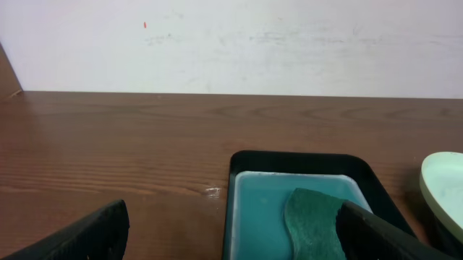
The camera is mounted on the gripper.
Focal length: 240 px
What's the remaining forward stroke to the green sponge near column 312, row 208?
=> approx. 14.3 cm
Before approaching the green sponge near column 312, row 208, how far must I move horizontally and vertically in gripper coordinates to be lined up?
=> right: 9.7 cm, down: 13.8 cm
